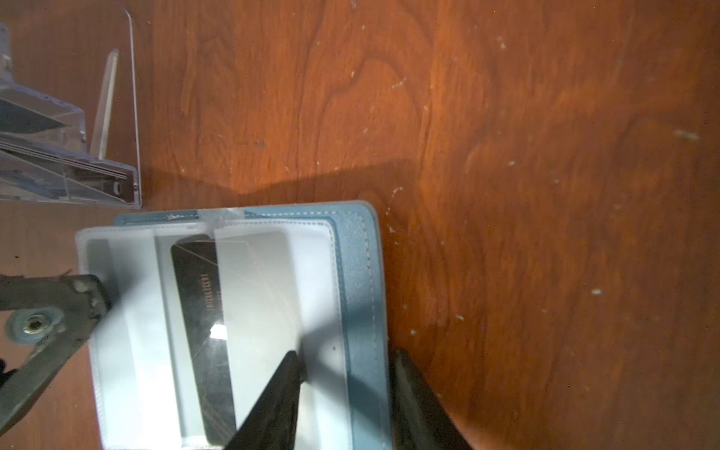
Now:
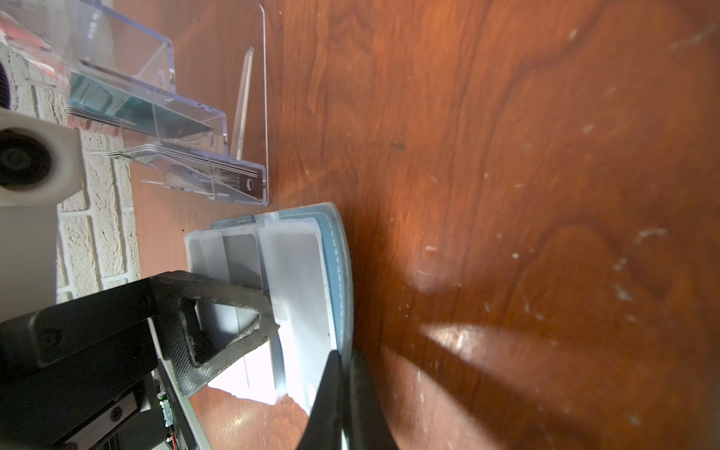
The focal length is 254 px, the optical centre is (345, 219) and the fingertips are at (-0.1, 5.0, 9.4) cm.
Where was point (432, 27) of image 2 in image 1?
[276, 57]
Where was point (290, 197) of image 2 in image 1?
[166, 196]
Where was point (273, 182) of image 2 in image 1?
[147, 184]
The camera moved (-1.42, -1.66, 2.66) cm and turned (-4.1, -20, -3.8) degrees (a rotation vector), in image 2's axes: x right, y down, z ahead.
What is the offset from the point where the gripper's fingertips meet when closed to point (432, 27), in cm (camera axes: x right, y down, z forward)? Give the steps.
In image 1: (276, 57)
Lens distortion: small
Without the rotation = (276, 57) rotated by (4.1, 20, 3.8) degrees = (377, 33)
Shift in x = 377 − 432 = -55 px
Pixels from centre = 377 − 345 = 32 px
Depth = (focal length × move right − pixels from centre × move ahead) ÷ shift = (254 × (-1.42) − 32 × 2.66) ÷ (-55) = (-360.68 − 85.12) ÷ (-55) = -445.8 ÷ (-55) = 8.1 cm
Right of the camera ≈ 2.8 cm
Down from the camera ≈ -5.8 cm
From the fingertips = (right, down, depth) − fingertips = (2.8, -5.8, 8.1) − (-0.1, 5.0, 9.4) = (2.9, -10.8, -1.3) cm
Between the fingers? no
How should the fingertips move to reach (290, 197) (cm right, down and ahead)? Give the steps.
In image 1: (166, 196)
Lens distortion: small
Without the rotation = (166, 196) rotated by (4.1, 20, 3.8) degrees = (277, 175)
Shift in y = 175 − 197 = -22 px
Pixels from centre = 175 − 219 = -44 px
Depth = (focal length × move down − pixels from centre × move ahead) ÷ shift = (254 × (-1.66) − (-44) × 2.66) ÷ (-22) = (-421.64 − (-117.04)) ÷ (-22) = -304.6 ÷ (-22) = 13.8 cm
Right of the camera = (x − centre x) × depth ÷ focal length = (290 − 345) × 13.8 ÷ 254 = -3.0 cm
Down from the camera = (y − centre y) × depth ÷ focal length = (197 − 219) × 13.8 ÷ 254 = -1.2 cm
From the fingertips = (right, down, depth) − fingertips = (-3.0, -1.2, 13.8) − (-0.1, 5.0, 9.4) = (-2.9, -6.2, 4.4) cm
Between the fingers? no
